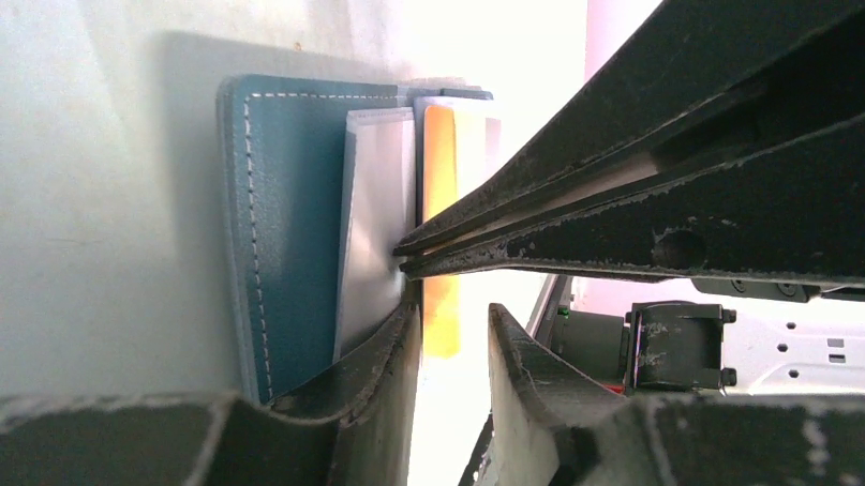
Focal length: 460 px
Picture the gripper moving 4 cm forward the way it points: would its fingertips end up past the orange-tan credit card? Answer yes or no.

Yes.

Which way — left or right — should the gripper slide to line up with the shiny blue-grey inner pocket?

Left.

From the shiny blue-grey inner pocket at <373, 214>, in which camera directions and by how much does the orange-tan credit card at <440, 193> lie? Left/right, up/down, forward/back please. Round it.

Right by 2 cm; up by 1 cm; forward by 3 cm.

